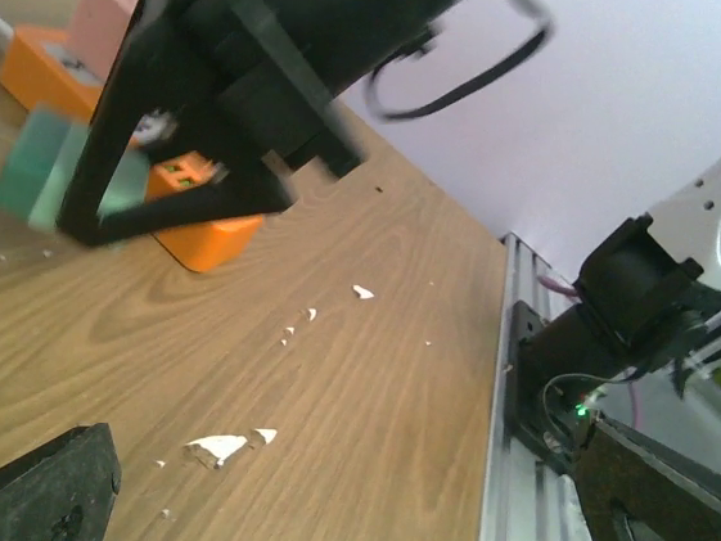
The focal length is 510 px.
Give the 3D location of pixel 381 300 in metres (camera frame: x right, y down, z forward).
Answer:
(0.014, 0.021, 0.361)

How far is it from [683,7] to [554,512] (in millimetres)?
543

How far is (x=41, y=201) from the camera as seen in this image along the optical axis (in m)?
0.160

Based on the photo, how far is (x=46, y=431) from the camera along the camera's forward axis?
16.3 centimetres

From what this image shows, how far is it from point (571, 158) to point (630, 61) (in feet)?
0.403

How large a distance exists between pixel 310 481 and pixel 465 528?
0.312 ft

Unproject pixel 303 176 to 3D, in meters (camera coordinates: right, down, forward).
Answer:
(-0.047, -0.078, 0.421)

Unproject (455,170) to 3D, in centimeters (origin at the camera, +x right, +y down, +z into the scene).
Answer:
(12.7, -13.4, 68.2)

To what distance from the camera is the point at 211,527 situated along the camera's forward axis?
17.7 cm

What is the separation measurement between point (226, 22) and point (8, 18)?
0.936 ft

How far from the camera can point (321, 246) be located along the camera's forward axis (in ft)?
1.186

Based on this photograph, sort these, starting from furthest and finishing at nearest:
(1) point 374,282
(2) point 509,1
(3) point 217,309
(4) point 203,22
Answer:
(2) point 509,1 > (1) point 374,282 > (3) point 217,309 > (4) point 203,22

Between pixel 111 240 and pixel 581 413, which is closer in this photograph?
pixel 111 240

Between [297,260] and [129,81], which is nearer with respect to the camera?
[129,81]

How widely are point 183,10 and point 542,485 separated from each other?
1.099 ft

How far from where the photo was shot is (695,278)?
0.326 meters

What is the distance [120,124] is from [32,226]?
10.7cm

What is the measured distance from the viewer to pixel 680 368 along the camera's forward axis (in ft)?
2.367

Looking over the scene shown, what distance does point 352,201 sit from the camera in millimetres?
448

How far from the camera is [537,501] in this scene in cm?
31.5

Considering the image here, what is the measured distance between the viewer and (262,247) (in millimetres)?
314

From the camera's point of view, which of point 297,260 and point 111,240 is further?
point 297,260

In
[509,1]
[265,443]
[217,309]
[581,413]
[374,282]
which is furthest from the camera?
[509,1]
